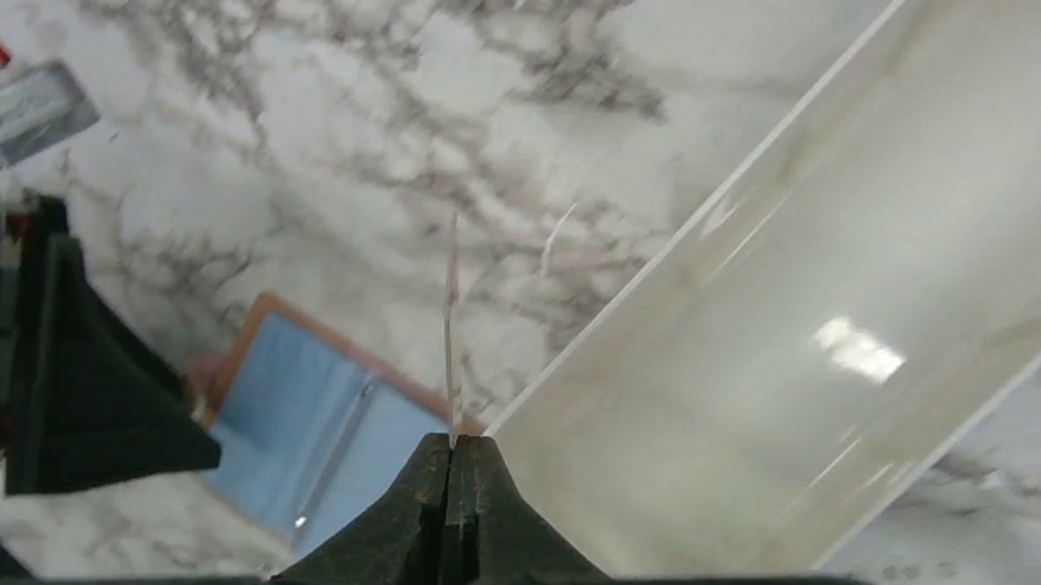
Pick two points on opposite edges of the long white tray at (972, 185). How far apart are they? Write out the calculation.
Real span ≈ 13.0 cm
Edge pixels: (751, 157), (996, 402)
Apparent span = √((996 - 751)² + (402 - 157)²) = 346 px
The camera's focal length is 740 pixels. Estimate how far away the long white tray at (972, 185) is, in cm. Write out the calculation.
Distance = focal length × real span / apparent span = 740 × 13.0 / 346 = 27.8 cm
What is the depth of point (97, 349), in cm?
28.3
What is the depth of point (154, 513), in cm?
39.3
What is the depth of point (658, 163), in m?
0.31
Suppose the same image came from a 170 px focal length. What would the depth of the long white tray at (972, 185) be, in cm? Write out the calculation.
Distance = focal length × real span / apparent span = 170 × 13.0 / 346 = 6.4 cm
